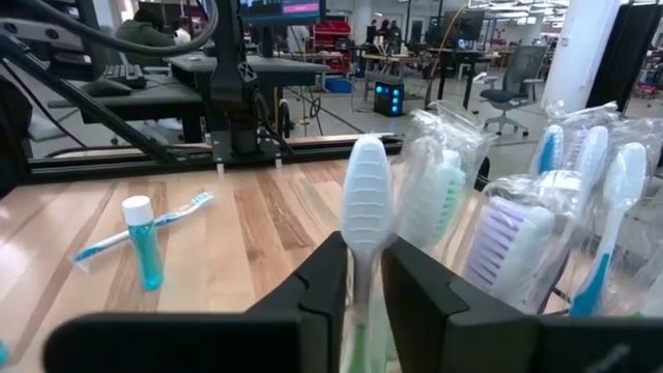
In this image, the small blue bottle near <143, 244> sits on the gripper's left.
